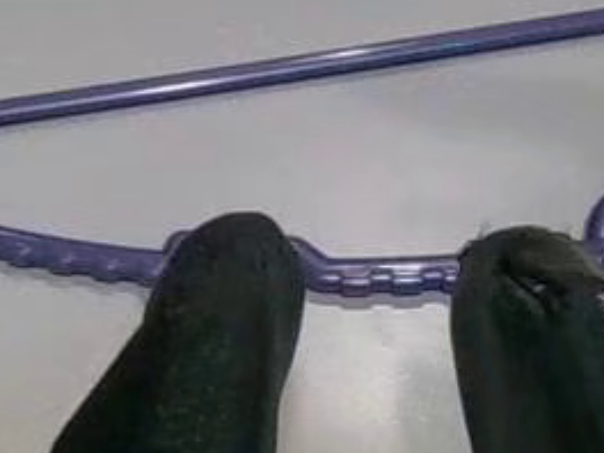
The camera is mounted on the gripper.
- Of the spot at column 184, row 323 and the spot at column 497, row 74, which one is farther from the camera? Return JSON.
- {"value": "spot at column 497, row 74"}
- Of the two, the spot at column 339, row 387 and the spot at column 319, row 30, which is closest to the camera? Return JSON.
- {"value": "spot at column 339, row 387"}
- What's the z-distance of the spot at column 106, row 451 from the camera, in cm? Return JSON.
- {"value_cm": 6.5}
